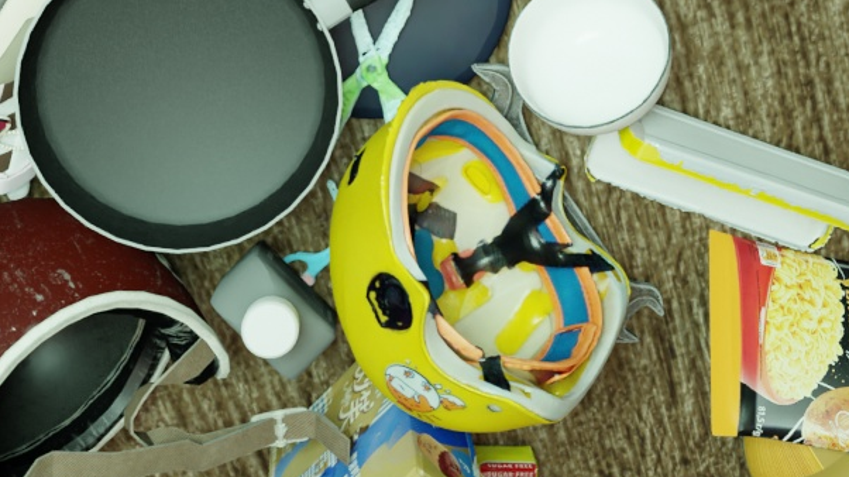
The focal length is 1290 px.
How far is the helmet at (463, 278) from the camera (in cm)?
89.1
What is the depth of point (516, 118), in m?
0.975
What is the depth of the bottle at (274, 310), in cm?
89.5
